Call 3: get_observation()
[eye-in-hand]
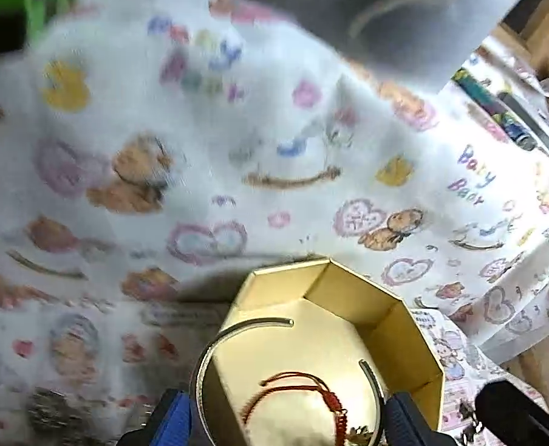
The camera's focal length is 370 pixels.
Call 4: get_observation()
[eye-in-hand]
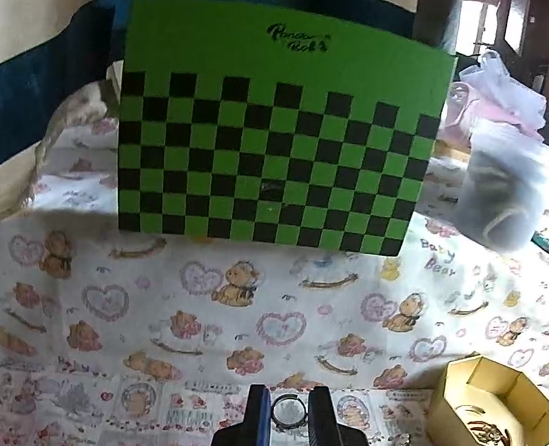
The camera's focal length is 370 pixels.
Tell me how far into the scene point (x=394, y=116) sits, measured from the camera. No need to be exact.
189mm.
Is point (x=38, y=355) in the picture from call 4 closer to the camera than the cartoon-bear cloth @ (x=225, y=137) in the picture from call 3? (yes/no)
No.
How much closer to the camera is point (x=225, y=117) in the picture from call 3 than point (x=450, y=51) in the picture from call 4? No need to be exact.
96mm.
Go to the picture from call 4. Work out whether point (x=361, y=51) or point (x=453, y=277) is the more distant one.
Point (x=453, y=277).
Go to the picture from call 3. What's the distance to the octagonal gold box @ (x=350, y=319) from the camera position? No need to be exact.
223mm.
